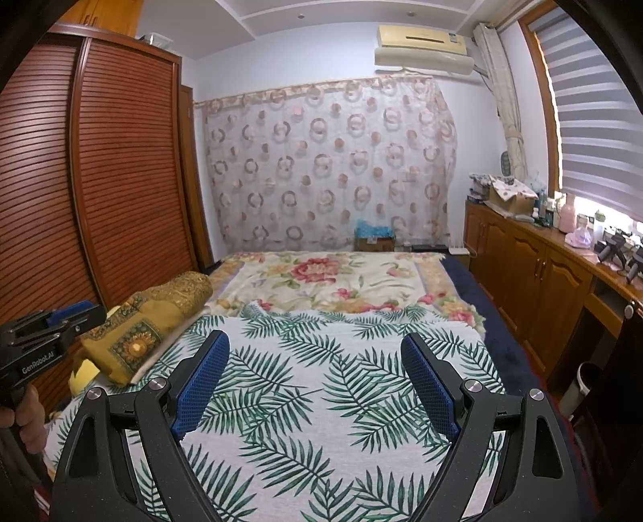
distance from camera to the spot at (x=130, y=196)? 0.86 m, roughly.
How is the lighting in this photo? The room is brightly lit, with daylight coming in around the blind on the right.
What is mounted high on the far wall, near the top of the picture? An air conditioner
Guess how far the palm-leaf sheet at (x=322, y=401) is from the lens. Approximately 0.28 m.
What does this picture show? A bedroom seen from a gripper's camera, with a bed covered in patterned fabric, wooden cabinets along both sides and a curtain on the far wall.
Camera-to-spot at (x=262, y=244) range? I'd say 2.32 m.
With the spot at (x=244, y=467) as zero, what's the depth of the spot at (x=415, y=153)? It's 1.60 m deeper.
